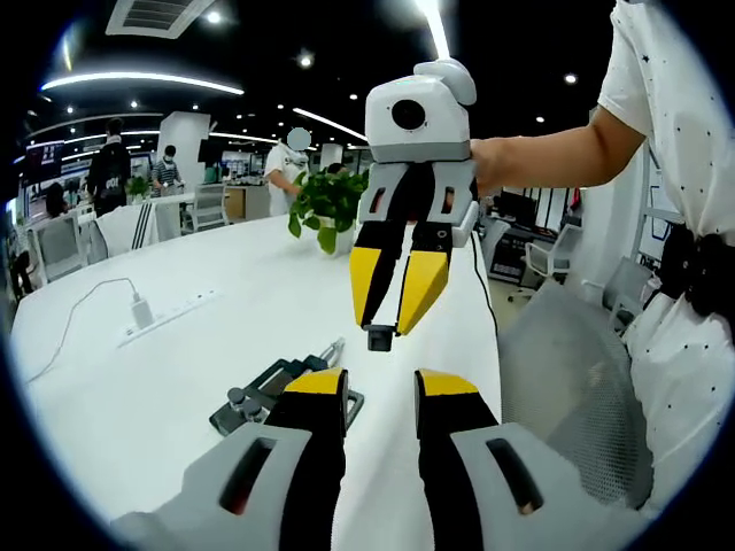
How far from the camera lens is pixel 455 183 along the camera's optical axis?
0.15 meters

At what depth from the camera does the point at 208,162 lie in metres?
3.14

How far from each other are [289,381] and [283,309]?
0.736 feet

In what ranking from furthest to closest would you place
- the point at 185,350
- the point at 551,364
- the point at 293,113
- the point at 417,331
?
the point at 293,113
the point at 417,331
the point at 185,350
the point at 551,364

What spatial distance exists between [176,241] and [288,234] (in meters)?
0.53

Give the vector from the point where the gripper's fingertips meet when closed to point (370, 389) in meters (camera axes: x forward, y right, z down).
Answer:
(0.185, -0.012, 0.105)

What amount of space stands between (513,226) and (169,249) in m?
3.18

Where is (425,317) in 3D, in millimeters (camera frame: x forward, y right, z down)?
(502, 104, 103)

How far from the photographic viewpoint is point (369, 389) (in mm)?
300

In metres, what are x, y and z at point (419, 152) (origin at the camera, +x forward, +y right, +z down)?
(0.162, 0.032, -0.086)

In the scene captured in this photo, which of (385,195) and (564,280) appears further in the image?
(564,280)

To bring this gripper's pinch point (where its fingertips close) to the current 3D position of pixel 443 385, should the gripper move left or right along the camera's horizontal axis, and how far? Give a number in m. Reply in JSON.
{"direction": "right", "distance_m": 0.024}

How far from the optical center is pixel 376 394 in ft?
0.96

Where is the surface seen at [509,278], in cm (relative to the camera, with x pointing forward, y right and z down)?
(276.4, 168.5, 12.0)

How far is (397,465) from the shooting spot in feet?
0.63

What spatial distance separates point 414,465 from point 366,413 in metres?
0.09

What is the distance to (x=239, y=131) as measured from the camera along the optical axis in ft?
16.04

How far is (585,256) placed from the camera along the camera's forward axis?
1.71 meters

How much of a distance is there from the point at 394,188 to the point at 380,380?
263 mm

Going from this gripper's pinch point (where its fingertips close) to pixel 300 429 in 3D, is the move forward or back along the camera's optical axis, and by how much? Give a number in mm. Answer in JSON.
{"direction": "back", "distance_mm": 54}

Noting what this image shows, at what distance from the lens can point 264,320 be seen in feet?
1.35

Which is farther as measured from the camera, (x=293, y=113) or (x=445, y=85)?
(x=293, y=113)

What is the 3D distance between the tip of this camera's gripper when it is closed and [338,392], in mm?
37

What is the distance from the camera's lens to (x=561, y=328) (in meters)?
0.29

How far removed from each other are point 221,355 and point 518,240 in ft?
9.98

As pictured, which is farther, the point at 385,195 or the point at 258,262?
the point at 258,262

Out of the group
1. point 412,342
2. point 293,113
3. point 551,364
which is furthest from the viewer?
point 293,113
